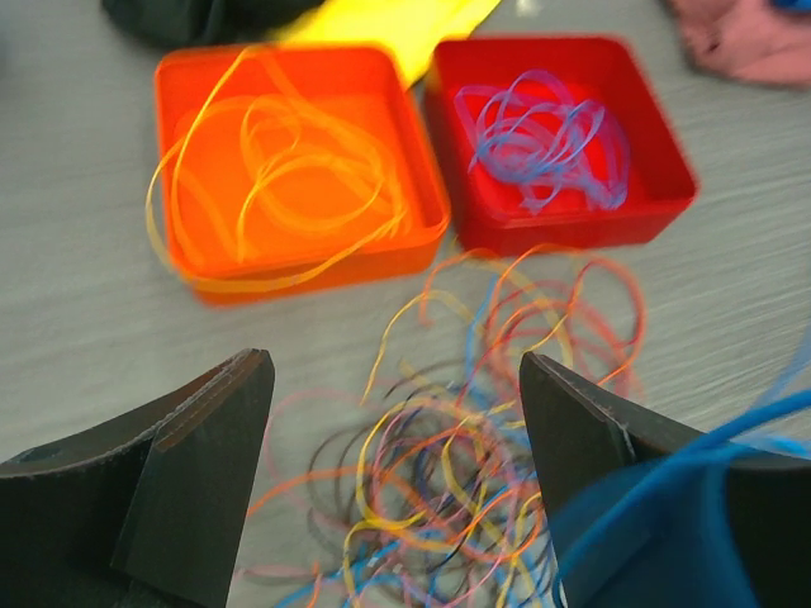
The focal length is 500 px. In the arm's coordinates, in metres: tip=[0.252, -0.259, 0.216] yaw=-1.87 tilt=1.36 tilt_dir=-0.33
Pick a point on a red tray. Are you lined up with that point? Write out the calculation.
Red tray: pixel (596, 66)
Spot straight below the gripper: (355, 471)
Offset right in the picture ≈ 0.209 m
Offset up in the picture ≈ 0.360 m
Picture right, in the arm's axes = (cos(yaw), sin(yaw)) = (cos(-1.87), sin(-1.87)) = (-0.295, -0.956)
Picture up, in the arm's axes = (-sin(yaw), cos(yaw)) = (0.956, -0.295)
Move = offset right * picture right + offset up * picture up = 0.209 * (-0.295, -0.956) + 0.360 * (0.956, -0.295) = (0.283, -0.306) m
Goal = tip + move = (0.252, -0.259) + (0.283, -0.306) = (0.535, -0.565) m
Length of the move = sqrt(0.283^2 + (-0.306)^2) = 0.417 m
Lined up (within 0.02 m)? 0.417 >= 0.02, so no
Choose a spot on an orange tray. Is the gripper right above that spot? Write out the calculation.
Orange tray: pixel (352, 82)
Spot straight below the gripper: (355, 471)
Offset right in the picture ≈ -0.017 m
Offset up in the picture ≈ 0.315 m
Picture right, in the arm's axes = (cos(yaw), sin(yaw)) = (cos(-1.87), sin(-1.87)) = (-0.295, -0.956)
Picture up, in the arm's axes = (-sin(yaw), cos(yaw)) = (0.956, -0.295)
Move = offset right * picture right + offset up * picture up = -0.017 * (-0.295, -0.956) + 0.315 * (0.956, -0.295) = (0.306, -0.077) m
Goal = tip + move = (0.252, -0.259) + (0.306, -0.077) = (0.558, -0.336) m
Length of the move = sqrt(0.306^2 + (-0.077)^2) = 0.316 m
Lined up (within 0.02 m)? 0.316 >= 0.02, so no
